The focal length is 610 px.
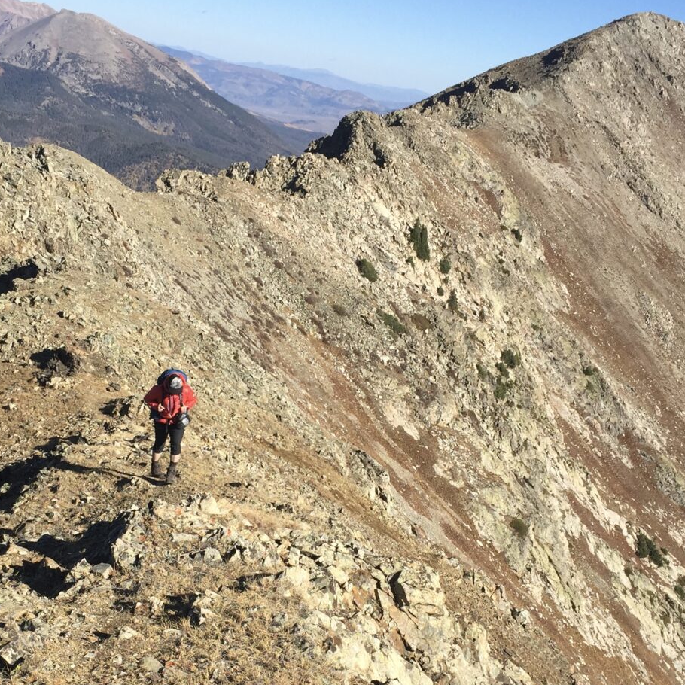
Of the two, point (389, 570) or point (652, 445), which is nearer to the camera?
point (389, 570)

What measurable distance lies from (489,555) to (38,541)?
120 feet

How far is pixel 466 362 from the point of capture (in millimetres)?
60527

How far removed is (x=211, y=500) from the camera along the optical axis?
16.9m

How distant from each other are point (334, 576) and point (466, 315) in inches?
2145

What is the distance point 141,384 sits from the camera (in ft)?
83.2

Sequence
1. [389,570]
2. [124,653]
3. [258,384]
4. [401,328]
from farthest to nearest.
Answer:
[401,328] > [258,384] > [389,570] > [124,653]

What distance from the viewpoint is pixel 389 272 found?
63668 millimetres

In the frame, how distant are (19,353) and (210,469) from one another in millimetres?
9649

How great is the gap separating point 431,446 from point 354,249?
22637mm

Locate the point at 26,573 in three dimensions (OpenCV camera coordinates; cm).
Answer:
(-674, 492, 1292)

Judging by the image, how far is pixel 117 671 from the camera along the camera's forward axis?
410 inches

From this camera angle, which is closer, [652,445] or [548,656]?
[548,656]

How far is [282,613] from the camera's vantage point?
13.0 m

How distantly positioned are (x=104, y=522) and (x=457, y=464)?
127 feet

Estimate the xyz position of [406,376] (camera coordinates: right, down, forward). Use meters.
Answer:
(5.57, 3.00, 54.09)

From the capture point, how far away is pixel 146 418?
2202cm

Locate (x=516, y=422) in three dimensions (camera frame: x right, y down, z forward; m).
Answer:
(16.69, 7.71, 59.62)

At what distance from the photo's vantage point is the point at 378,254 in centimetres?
6431

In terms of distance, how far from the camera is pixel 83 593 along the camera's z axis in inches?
481

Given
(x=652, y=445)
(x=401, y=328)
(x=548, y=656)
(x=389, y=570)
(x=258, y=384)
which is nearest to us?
(x=389, y=570)

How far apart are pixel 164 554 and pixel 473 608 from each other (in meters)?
15.0

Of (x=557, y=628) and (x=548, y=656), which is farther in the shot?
(x=557, y=628)
